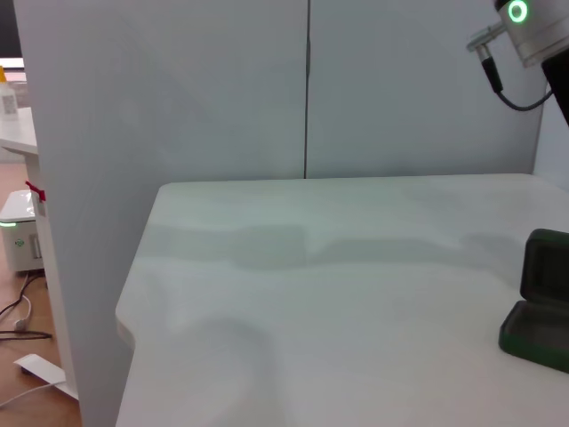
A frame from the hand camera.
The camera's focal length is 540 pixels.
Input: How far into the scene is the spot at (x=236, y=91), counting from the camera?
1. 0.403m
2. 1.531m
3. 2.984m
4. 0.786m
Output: 4.
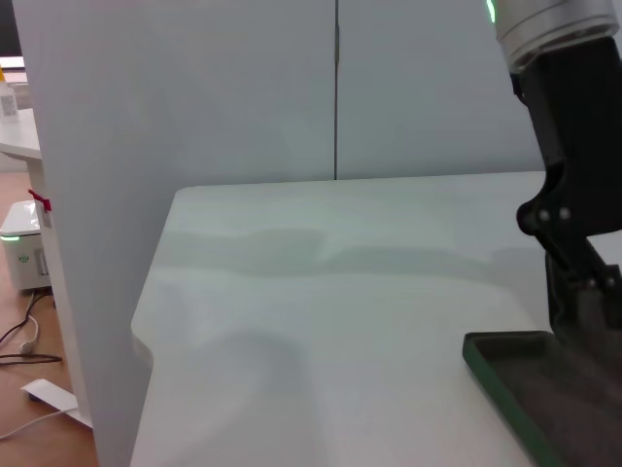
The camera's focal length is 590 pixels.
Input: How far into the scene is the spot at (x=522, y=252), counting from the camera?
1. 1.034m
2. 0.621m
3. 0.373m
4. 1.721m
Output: 2.
